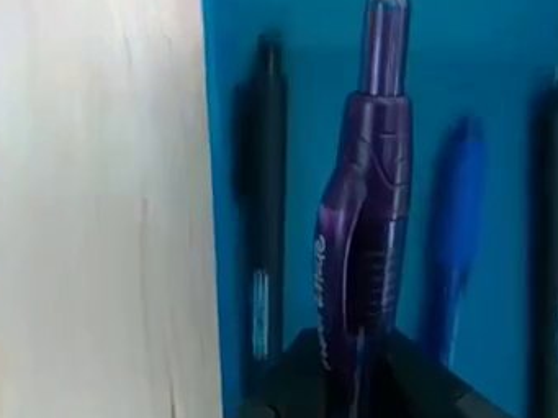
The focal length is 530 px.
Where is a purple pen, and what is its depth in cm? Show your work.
Pixel: (360, 223)
Opposite edges: (315, 261), (400, 271)
Span in pixels = √((400 − 315)² + (271 − 261)²) = 86 px
True span ≈ 1.3 cm
Depth = focal length × true span ÷ span in pixels = 530 × 1.3 ÷ 86 = 8.0 cm
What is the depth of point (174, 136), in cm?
13.8
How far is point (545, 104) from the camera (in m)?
0.150
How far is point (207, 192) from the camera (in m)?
0.140
